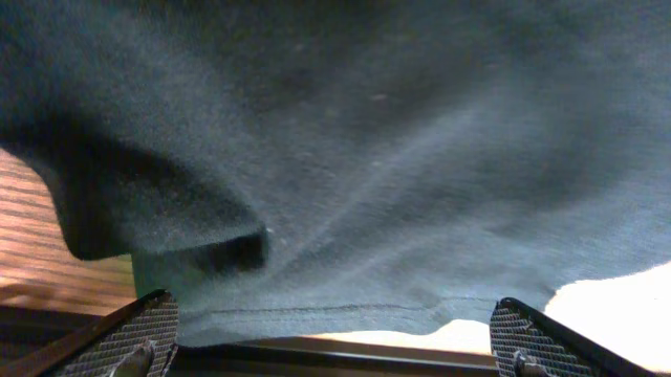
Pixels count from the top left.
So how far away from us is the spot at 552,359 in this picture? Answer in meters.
0.071 m
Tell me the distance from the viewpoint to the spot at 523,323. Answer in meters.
0.081 m
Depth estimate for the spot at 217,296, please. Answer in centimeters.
10.9 cm
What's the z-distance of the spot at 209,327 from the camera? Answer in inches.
5.0 in
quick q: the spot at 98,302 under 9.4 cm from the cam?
no
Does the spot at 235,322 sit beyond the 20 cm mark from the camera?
no
